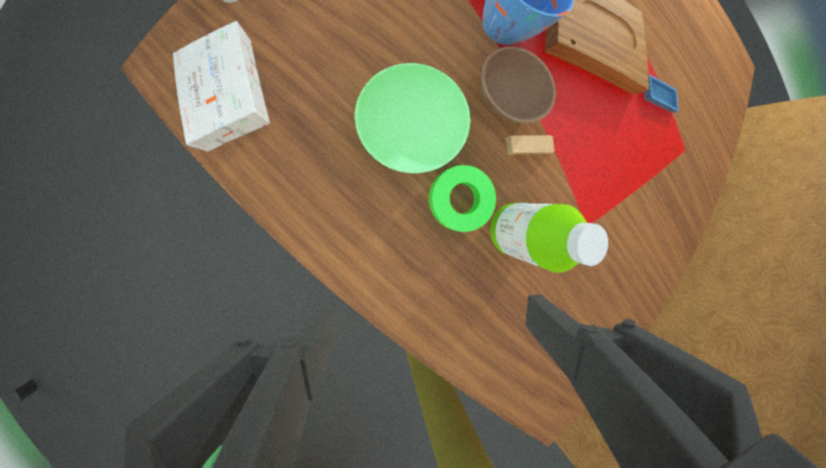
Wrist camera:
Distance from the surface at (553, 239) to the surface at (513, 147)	13 cm
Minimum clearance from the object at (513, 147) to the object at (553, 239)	5 cm
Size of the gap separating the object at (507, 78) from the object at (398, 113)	2 cm
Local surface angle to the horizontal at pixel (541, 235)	60°
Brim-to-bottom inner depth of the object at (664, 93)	1 cm
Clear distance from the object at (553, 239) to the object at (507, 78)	8 cm
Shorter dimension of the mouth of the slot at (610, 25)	5 cm
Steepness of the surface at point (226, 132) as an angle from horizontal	90°
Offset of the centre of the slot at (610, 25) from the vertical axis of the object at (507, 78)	19 cm
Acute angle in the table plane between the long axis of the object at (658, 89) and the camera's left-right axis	5°
